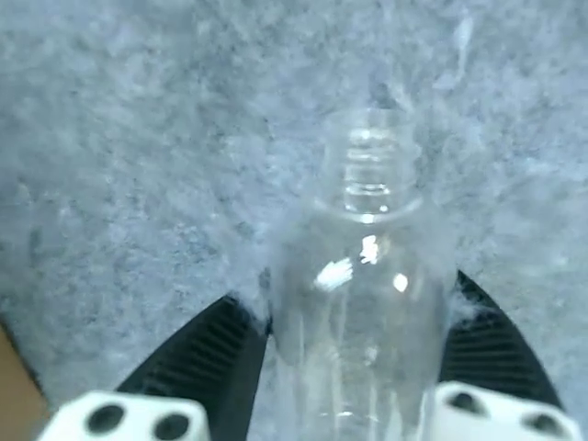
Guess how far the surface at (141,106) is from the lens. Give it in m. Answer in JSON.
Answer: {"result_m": 0.099}
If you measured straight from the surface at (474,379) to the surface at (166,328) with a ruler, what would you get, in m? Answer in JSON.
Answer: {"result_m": 0.091}
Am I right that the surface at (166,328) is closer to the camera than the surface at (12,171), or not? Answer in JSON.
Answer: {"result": false}
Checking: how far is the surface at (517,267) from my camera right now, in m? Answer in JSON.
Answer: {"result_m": 0.119}
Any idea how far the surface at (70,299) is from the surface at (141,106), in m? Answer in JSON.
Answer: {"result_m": 0.067}
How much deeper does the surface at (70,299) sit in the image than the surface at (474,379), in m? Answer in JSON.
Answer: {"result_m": 0.044}
